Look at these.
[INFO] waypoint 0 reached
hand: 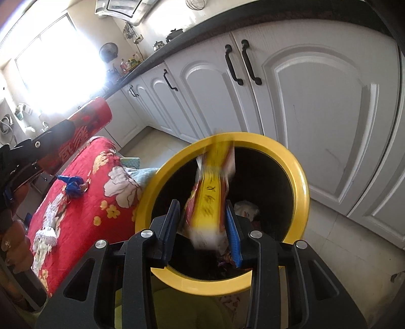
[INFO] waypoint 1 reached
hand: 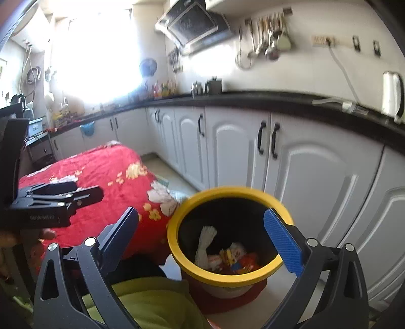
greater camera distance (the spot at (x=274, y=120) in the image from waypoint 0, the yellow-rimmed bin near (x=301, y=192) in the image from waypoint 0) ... The spot at (x=274, y=120) in the image from waypoint 0
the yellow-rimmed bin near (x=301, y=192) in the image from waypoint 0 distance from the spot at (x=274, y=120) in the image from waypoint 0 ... 312 mm
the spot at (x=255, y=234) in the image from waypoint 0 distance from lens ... 74 mm
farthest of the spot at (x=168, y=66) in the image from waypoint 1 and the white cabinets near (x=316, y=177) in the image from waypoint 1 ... The spot at (x=168, y=66) in the image from waypoint 1
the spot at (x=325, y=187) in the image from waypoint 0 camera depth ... 395 mm
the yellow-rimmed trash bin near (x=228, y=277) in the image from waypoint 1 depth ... 198 mm
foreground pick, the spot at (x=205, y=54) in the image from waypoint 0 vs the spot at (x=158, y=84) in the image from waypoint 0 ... The spot at (x=205, y=54) in the image from waypoint 0
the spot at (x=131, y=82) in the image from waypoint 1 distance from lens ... 1921 mm
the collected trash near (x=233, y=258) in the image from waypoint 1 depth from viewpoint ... 394 mm
